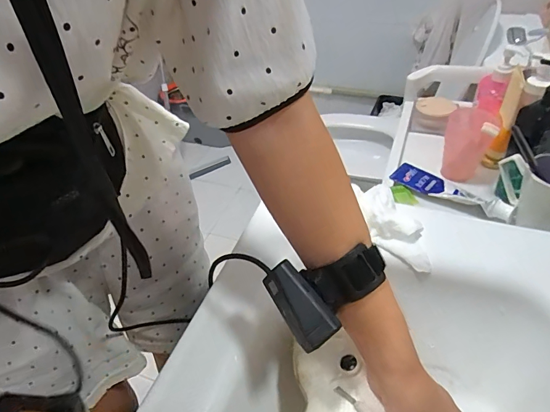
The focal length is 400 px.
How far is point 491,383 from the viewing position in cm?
42.5

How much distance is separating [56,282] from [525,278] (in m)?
0.53

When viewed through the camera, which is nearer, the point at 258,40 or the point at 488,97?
the point at 258,40

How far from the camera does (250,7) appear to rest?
0.25 meters

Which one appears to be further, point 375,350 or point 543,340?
point 543,340

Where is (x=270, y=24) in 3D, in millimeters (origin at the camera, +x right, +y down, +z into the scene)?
(-3, -120, 262)

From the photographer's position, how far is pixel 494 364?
1.407 feet

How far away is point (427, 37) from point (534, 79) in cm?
82.7

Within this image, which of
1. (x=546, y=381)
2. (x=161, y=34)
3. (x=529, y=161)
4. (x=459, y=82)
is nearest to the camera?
(x=161, y=34)

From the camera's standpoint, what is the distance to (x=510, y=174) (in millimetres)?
612

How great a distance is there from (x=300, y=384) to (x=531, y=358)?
23.9 centimetres

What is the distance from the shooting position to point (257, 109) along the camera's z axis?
283 mm

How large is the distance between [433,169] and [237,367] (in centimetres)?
51.3

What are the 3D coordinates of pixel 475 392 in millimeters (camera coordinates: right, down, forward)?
(220, 204, 433)

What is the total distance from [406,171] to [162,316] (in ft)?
1.57

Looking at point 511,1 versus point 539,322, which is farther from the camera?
point 511,1

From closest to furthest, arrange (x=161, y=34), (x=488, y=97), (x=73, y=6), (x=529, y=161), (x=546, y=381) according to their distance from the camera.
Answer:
1. (x=73, y=6)
2. (x=161, y=34)
3. (x=546, y=381)
4. (x=529, y=161)
5. (x=488, y=97)

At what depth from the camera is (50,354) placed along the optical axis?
0.47m

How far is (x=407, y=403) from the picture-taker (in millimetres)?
312

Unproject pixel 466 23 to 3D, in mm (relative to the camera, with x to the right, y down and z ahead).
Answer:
(642, -611, 1325)

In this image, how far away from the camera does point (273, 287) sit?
1.064 ft

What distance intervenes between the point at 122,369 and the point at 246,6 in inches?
19.49

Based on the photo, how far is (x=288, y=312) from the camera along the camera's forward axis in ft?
1.04
